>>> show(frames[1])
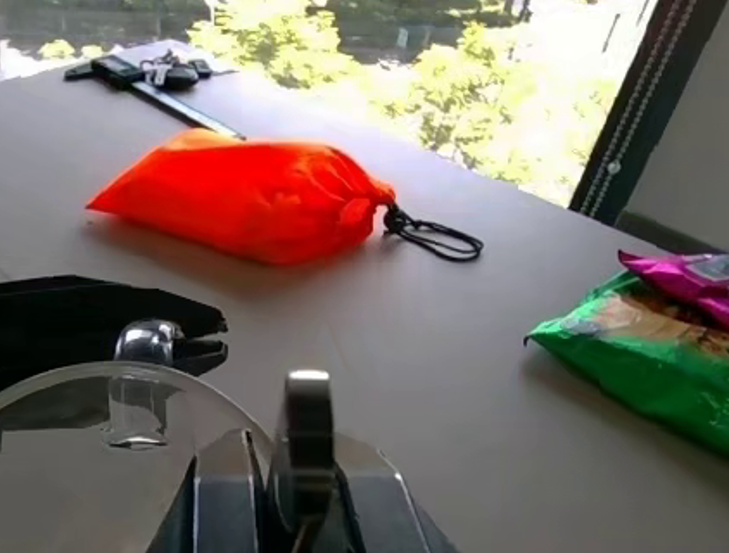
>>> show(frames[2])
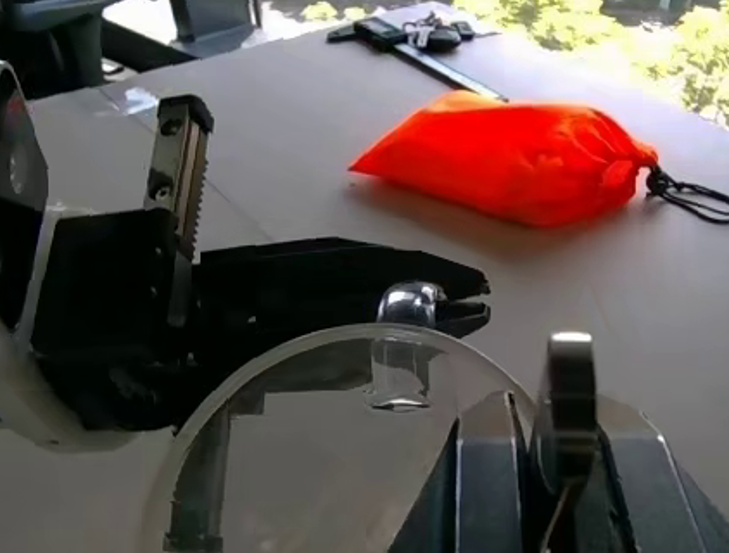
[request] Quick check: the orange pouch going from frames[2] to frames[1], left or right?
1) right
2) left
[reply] 2
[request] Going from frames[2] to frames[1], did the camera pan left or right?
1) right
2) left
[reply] 1
